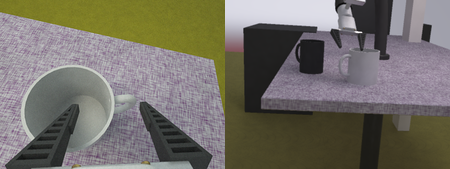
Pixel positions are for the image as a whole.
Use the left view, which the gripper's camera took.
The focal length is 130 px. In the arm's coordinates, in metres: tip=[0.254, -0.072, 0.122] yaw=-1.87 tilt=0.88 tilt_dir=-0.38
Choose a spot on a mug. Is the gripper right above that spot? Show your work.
Mug: pixel (67, 93)
Going straight down, the gripper lands at: (104, 122)
Error right in the picture ~ -0.060 m
Error up in the picture ~ 0.042 m
Picture right, in the arm's axes = (cos(yaw), sin(yaw)) = (cos(-1.87), sin(-1.87)) = (-0.295, -0.956)
Picture up, in the arm's axes = (-sin(yaw), cos(yaw)) = (0.956, -0.295)
Move = error right * picture right + error up * picture up = -0.060 * (-0.295, -0.956) + 0.042 * (0.956, -0.295) = (0.058, 0.045) m
Target = tip + move = (0.254, -0.072) + (0.058, 0.045) = (0.312, -0.027) m
Length of the move = sqrt(0.058**2 + 0.045**2) = 0.073 m
Lined up (within 0.02 m)? 0.073 >= 0.02, so no
